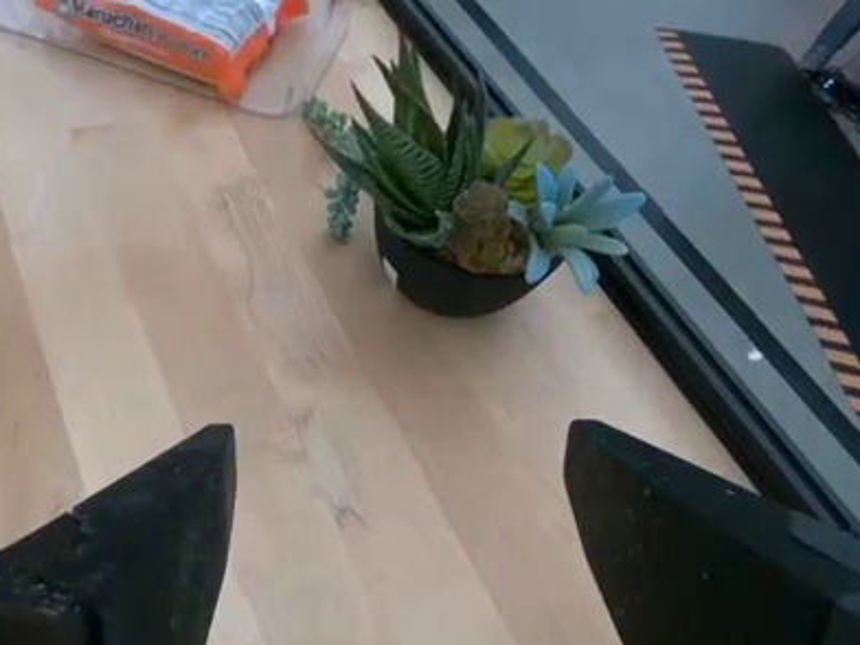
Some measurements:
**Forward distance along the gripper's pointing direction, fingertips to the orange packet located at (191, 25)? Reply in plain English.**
For the fingertips to be even with the orange packet located at (191, 25), the arm must advance 36.7 centimetres.

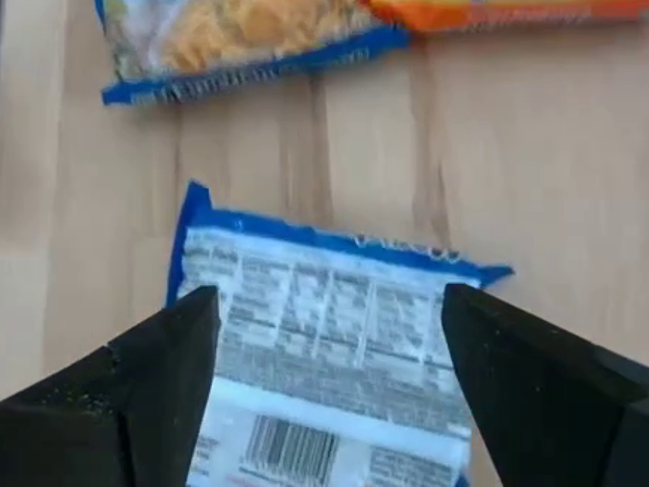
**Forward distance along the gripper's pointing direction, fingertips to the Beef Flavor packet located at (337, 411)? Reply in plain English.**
For the fingertips to be even with the Beef Flavor packet located at (337, 411), the arm must advance 3.7 centimetres.

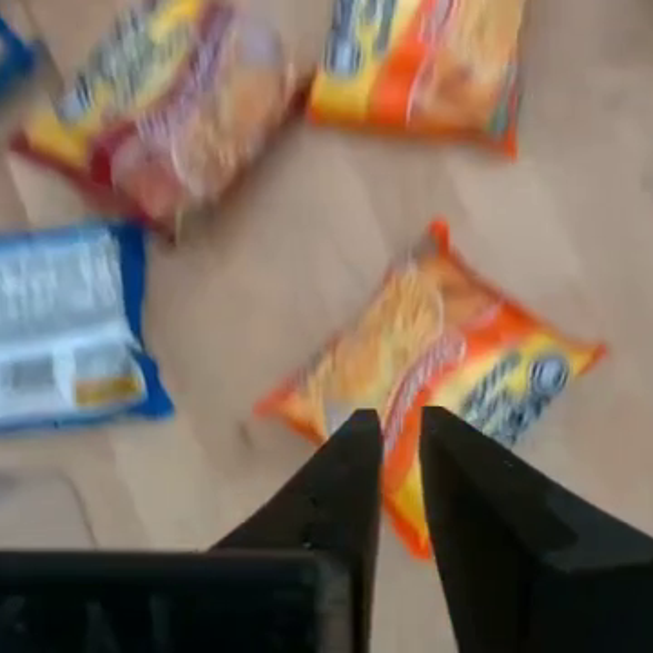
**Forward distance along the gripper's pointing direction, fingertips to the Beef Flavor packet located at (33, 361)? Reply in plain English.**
For the fingertips to be even with the Beef Flavor packet located at (33, 361), the arm must advance 18.4 centimetres.

